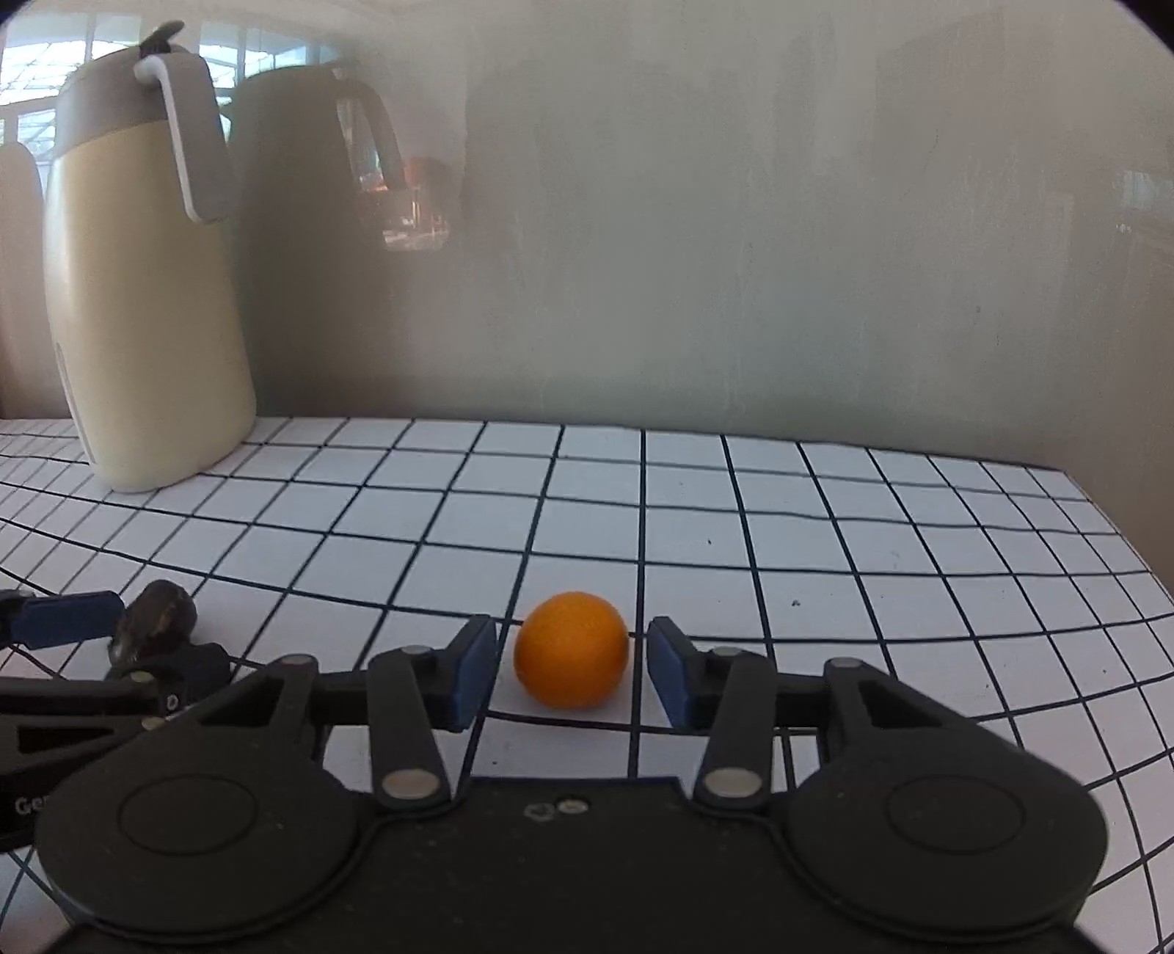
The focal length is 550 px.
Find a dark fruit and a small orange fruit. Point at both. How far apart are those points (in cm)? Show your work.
Dark fruit: pixel (155, 624), depth ≈ 14.1 cm
Small orange fruit: pixel (571, 649), depth ≈ 14.6 cm
Gap across the image ≈ 14.1 cm
Depth gap = 14.6 − 14.1 = 0.5 cm
Total distance = √(gap across the image² + depth gap²) = √(14.1² + 0.5²) = 14.1 cm
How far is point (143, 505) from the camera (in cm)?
24.3
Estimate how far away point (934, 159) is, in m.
0.230
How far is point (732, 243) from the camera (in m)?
0.283
